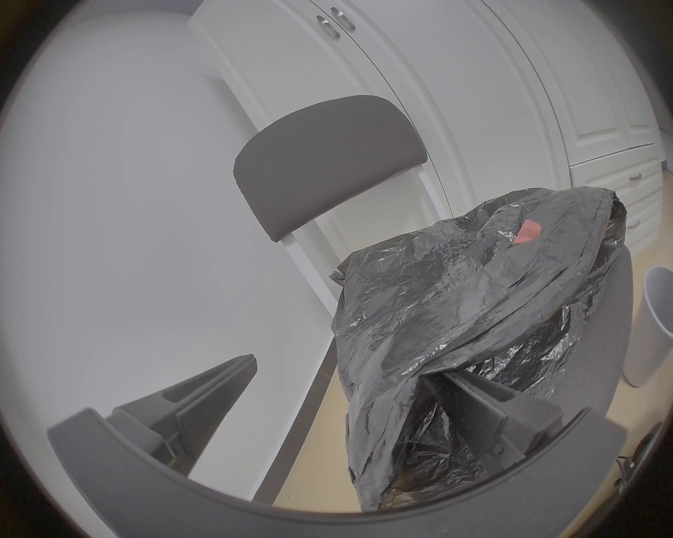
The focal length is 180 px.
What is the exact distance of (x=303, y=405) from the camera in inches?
24.03

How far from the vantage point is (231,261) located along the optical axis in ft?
1.78

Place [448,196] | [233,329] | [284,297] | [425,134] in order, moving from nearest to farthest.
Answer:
[425,134] < [448,196] < [233,329] < [284,297]

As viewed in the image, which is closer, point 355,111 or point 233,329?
point 355,111

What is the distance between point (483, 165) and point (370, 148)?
0.31 metres

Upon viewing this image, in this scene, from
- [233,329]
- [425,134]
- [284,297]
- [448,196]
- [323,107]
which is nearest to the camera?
[323,107]

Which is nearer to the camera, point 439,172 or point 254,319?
point 439,172

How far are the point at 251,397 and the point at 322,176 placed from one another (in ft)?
2.12

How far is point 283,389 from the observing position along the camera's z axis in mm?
578

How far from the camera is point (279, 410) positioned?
1.745 ft

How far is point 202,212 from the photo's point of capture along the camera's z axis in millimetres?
460

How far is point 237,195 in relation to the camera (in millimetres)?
572

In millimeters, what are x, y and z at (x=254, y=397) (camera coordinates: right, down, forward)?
(-262, 409, 483)

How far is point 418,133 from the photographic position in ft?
1.16

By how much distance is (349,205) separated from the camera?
533 millimetres

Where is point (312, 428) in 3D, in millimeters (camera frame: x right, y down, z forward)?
(-92, 622, 570)

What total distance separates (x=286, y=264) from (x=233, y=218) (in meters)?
0.27

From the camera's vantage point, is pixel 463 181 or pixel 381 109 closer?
pixel 381 109

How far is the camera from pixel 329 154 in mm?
286

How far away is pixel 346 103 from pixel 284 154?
0.17 m

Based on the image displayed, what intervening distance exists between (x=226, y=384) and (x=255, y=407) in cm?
60.2

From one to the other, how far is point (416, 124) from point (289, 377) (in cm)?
88.9

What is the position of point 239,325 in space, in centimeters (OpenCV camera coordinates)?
(-30.5, 17.4, 51.9)
